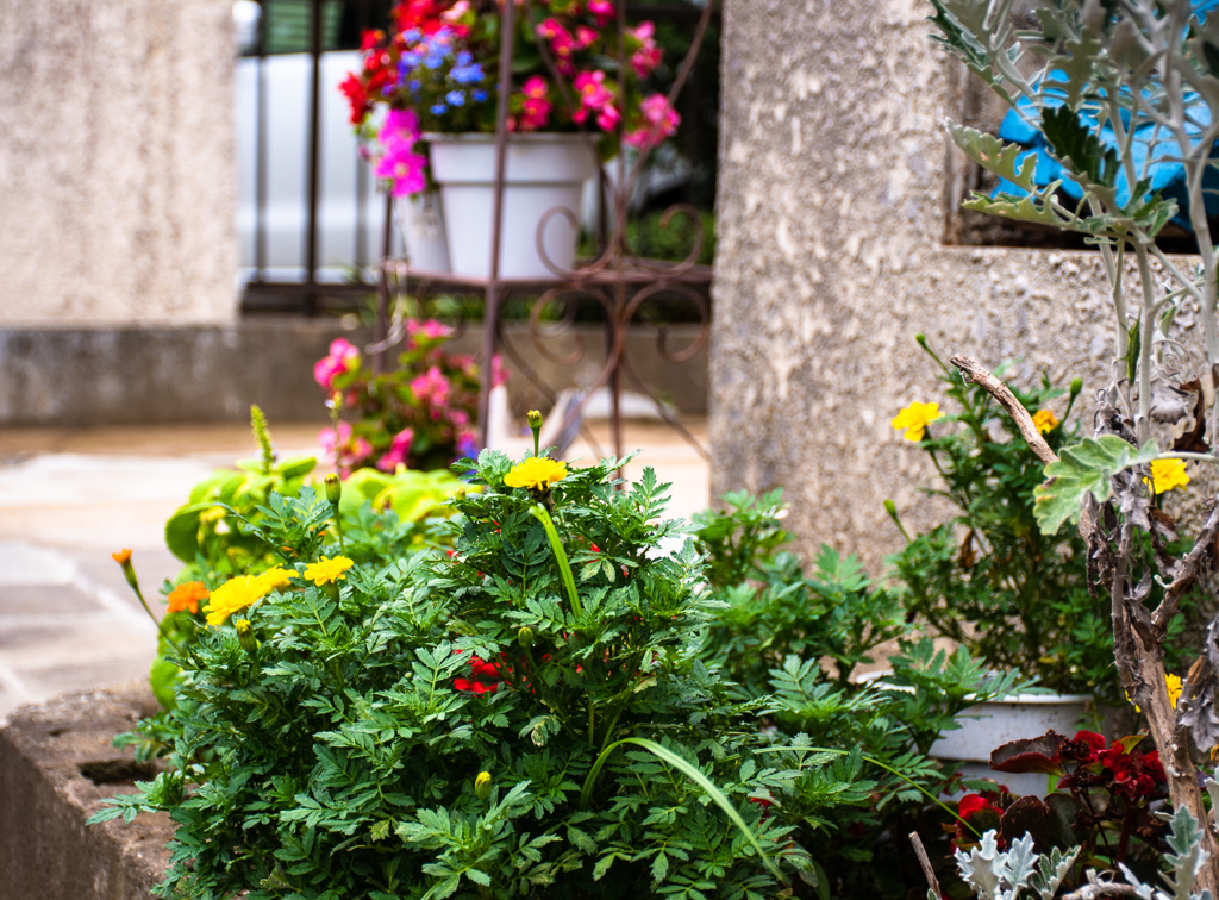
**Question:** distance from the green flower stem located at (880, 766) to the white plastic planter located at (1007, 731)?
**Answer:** Looks like 19.1 cm.

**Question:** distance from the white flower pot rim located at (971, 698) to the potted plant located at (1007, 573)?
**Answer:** Looks like 13.0 cm.

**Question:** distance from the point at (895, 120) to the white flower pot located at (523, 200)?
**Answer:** Looks like 81.2 cm.

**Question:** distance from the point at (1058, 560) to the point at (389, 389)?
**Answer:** Looks like 145.9 cm.

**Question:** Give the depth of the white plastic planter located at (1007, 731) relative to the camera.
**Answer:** Roughly 144.0 cm.

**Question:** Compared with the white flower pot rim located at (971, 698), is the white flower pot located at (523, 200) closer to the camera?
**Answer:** nope

